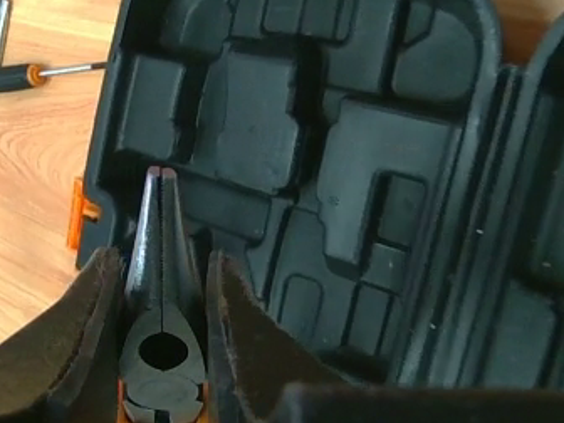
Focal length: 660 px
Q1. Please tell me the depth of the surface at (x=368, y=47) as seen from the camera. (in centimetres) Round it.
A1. The camera is 23 cm from the surface at (x=368, y=47).

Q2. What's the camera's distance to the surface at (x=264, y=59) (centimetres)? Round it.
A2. Maybe 23 cm.

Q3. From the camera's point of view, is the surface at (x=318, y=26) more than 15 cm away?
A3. yes

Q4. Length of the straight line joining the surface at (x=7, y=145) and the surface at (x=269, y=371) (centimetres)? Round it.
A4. Estimated: 30 cm.

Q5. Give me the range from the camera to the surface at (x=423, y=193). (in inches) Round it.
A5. It's about 8 in away.

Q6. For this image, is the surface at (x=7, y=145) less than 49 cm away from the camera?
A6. yes

